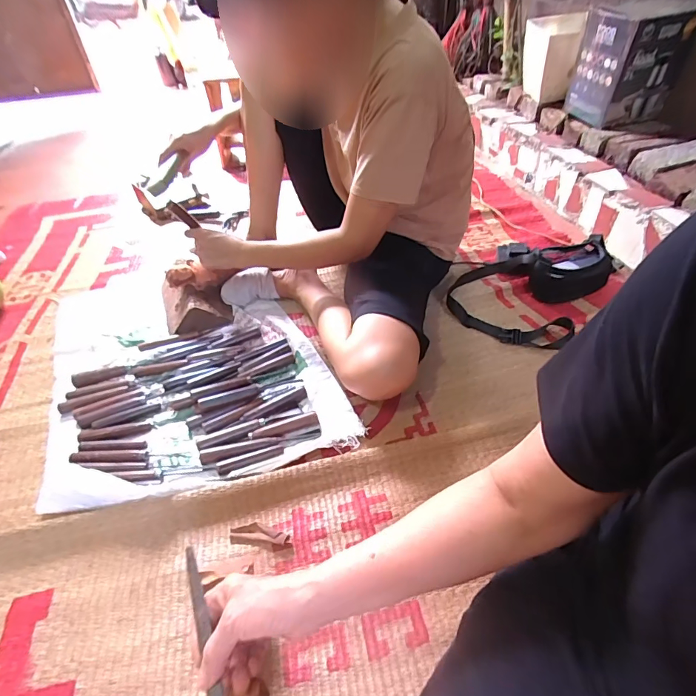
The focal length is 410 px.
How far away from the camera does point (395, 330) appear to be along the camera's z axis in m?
0.636

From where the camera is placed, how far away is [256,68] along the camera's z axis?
0.793 metres

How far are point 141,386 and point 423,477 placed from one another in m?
0.517

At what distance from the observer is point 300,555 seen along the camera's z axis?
54.5 cm

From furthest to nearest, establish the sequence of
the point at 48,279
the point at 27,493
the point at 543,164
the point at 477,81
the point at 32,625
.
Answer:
the point at 477,81
the point at 543,164
the point at 48,279
the point at 27,493
the point at 32,625

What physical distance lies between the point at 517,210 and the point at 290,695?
3.755ft

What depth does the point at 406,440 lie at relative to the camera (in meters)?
0.641

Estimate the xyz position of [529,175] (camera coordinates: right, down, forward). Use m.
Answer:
(0.541, -0.512, 1.229)

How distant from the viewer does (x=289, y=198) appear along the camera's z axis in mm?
1241

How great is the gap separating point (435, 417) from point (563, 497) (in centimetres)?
39.6

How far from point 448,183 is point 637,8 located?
747mm

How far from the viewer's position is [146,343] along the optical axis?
83.0 centimetres

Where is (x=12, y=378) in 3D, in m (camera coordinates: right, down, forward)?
(-0.635, 0.058, 0.783)

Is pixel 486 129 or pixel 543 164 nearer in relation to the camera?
pixel 543 164

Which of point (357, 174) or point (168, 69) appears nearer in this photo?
point (357, 174)

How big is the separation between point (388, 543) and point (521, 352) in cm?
52.2

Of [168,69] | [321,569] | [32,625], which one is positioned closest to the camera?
[321,569]

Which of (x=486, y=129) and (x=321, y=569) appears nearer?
(x=321, y=569)

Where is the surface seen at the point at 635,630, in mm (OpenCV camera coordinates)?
(179, 176, 258)

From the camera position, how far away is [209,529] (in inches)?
22.56

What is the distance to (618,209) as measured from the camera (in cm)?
93.6

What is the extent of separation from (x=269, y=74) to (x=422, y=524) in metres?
0.845

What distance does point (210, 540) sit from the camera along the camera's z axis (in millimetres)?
564
